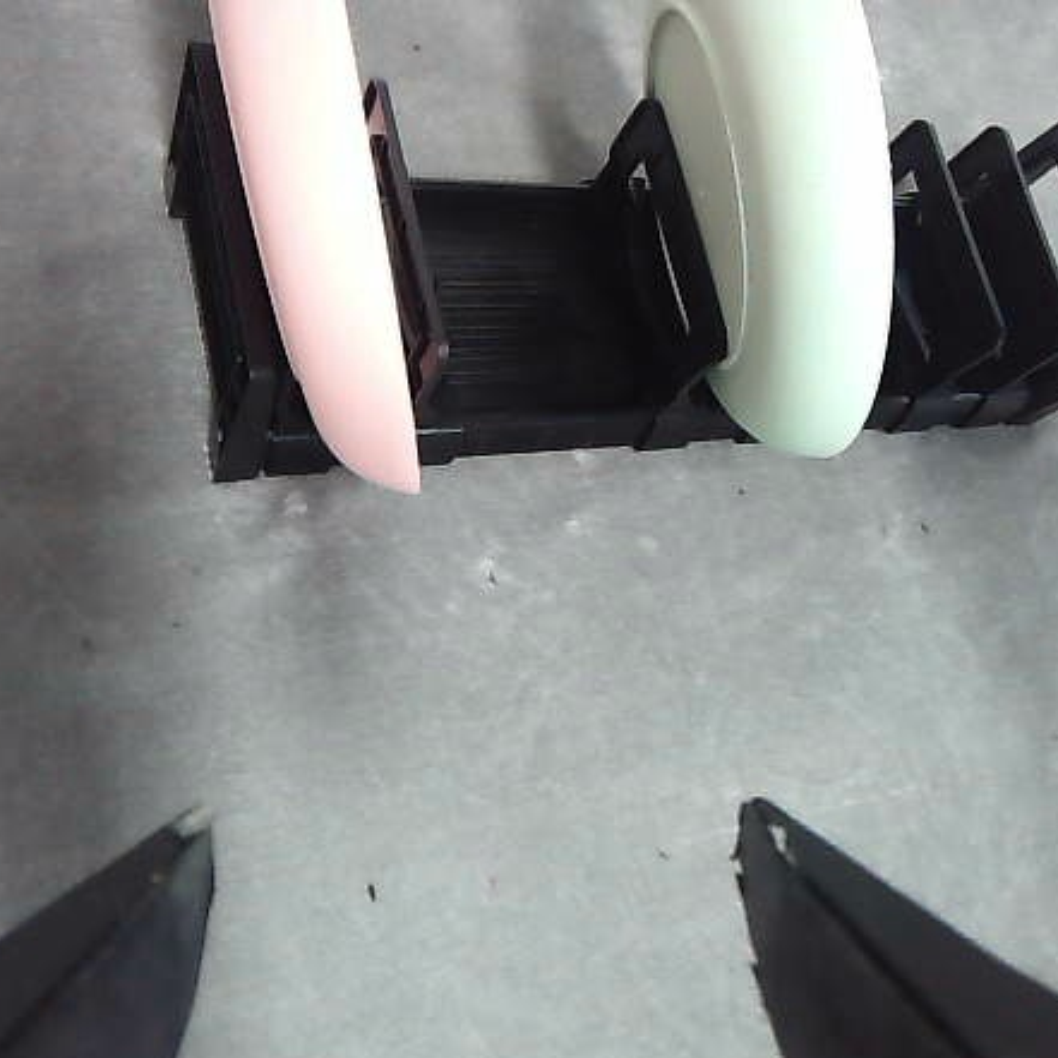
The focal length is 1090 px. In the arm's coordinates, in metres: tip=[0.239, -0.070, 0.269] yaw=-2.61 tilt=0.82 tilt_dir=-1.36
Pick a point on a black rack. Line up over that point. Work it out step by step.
Black rack: pixel (560, 305)
Spot straight below the gripper: (231, 976)
Gap right in the image ≈ 0.110 m
Gap up in the image ≈ 0.261 m
Image right, in the arm's axes = (cos(yaw), sin(yaw)) = (cos(-2.61), sin(-2.61)) = (-0.862, -0.507)
Image up, in the arm's axes = (-sin(yaw), cos(yaw)) = (0.507, -0.862)
Move = gap right * image right + gap up * image up = 0.110 * (-0.862, -0.507) + 0.261 * (0.507, -0.862) = (0.038, -0.281) m
Goal = tip + move = (0.239, -0.070) + (0.038, -0.281) = (0.277, -0.351) m
Distance to move = sqrt(0.038^2 + (-0.281)^2) = 0.284 m
Lined up to begin with (within 0.02 m)? 0.284 >= 0.02, so no
